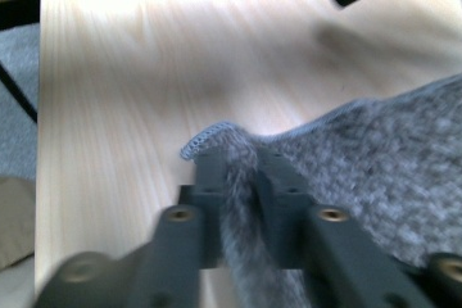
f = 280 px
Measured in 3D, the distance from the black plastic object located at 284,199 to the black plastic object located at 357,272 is 1.2 inches.
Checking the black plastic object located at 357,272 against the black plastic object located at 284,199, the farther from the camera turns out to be the black plastic object located at 284,199.
